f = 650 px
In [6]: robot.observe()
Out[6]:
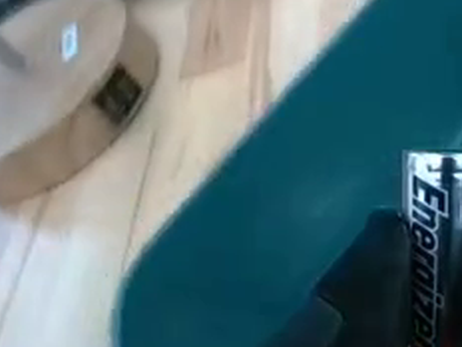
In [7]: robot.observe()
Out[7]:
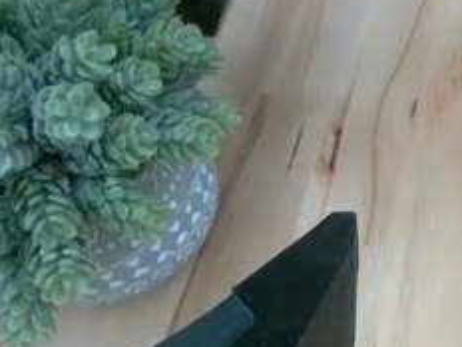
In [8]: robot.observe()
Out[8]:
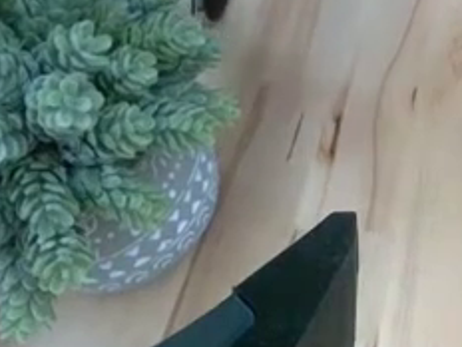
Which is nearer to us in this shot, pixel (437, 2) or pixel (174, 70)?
pixel (174, 70)
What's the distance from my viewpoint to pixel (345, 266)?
8.7 cm
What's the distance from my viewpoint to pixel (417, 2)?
33.9 cm
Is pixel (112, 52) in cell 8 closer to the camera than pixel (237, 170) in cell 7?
yep
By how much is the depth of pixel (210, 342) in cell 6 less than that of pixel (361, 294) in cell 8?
4.4 cm
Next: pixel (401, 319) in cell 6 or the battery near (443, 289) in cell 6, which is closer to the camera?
pixel (401, 319) in cell 6
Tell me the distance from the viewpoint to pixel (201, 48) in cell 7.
24.9 cm
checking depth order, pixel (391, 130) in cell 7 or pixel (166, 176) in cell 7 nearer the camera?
pixel (166, 176) in cell 7
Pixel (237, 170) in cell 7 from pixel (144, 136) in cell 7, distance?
11.1 cm
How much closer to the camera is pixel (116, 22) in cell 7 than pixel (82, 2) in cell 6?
17.5 cm
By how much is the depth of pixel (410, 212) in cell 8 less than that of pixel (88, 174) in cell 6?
10.5 cm
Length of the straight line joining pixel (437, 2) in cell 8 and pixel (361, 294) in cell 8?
17.0 cm
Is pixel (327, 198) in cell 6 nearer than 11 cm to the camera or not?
nope
